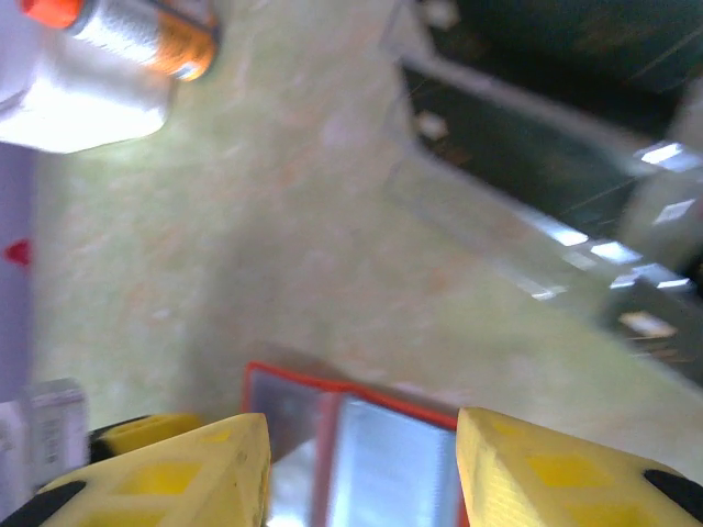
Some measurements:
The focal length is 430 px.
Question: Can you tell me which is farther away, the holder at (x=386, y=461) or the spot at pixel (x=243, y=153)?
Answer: The spot at pixel (x=243, y=153).

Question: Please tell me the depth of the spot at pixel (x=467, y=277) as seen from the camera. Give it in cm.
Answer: Approx. 20.2cm.

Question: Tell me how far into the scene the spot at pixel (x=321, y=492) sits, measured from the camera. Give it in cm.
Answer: Approx. 24.5cm.

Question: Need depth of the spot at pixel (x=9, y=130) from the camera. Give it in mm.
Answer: Approx. 361mm.

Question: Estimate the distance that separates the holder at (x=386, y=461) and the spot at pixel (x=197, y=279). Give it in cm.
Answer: Approx. 19.6cm.

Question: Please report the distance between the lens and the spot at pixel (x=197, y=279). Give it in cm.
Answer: Approx. 32.7cm.

